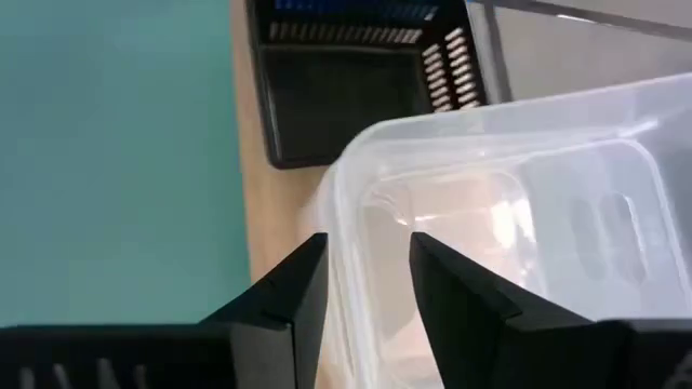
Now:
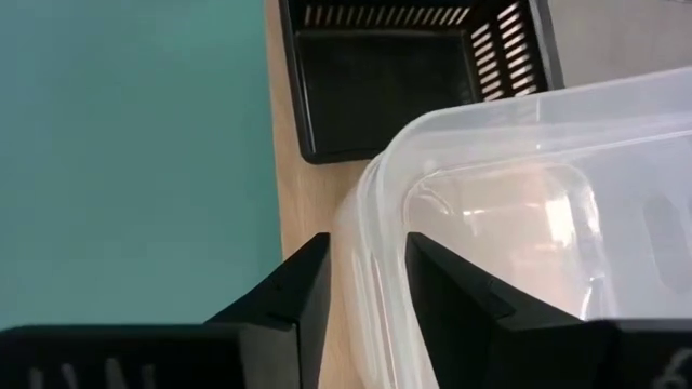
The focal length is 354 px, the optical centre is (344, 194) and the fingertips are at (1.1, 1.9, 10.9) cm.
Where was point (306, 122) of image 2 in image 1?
[272, 130]
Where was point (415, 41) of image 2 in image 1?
[373, 57]
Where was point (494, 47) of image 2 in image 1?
[442, 65]
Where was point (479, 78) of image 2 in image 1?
[430, 92]
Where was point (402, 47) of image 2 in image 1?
[361, 61]
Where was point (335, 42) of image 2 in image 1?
[299, 56]
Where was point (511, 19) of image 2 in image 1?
[457, 42]
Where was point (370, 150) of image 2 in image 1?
[328, 157]
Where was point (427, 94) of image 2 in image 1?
[383, 105]
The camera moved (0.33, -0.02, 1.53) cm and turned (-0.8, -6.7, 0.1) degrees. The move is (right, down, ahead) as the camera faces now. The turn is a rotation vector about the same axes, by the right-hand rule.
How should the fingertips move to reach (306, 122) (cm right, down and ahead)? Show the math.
In image 1: (272, 130)
Lens distortion: small
With the camera's turn undone = (272, 130) rotated by (0.8, 6.7, -0.1) degrees = (314, 126)
Disparity in x = 314 - 306 = 8 px, too small to triangulate
Depth ≈ 22.8 cm
Right of the camera = (x - centre x) × depth / focal length = (306 - 344) × 22.8 / 354 = -2.4 cm
Down from the camera = (y - centre y) × depth / focal length = (122 - 194) × 22.8 / 354 = -4.6 cm
Offset = (right, down, depth) - fingertips = (-2.4, -4.6, 22.8) - (1.1, 1.9, 10.9) = (-3.5, -6.5, 11.9) cm
Would closing now pinch that exact spot? no
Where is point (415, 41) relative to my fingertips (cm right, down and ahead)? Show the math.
In image 1: (373, 57)
Lens distortion: small
With the camera's turn undone = (373, 57) rotated by (0.8, 6.7, -0.1) degrees = (415, 49)
Disparity in y = 49 - 41 = 8 px, too small to triangulate
Depth ≈ 27.2 cm
Right of the camera ≈ 5.5 cm
Down from the camera ≈ -11.9 cm
Offset = (right, down, depth) - fingertips = (5.5, -11.9, 27.2) - (1.1, 1.9, 10.9) = (4.4, -13.8, 16.3) cm
Would closing now pinch that exact spot? no
